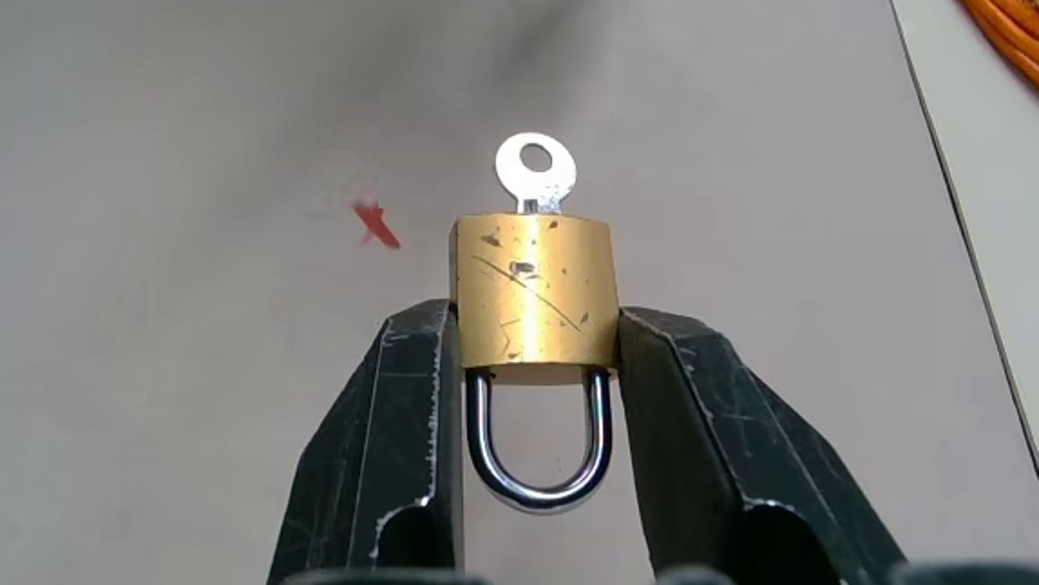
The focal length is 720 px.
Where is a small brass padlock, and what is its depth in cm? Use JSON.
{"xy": [533, 272], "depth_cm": 10.1}
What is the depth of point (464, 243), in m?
0.10
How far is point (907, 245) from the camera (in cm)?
25.4
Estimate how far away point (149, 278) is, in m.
0.16
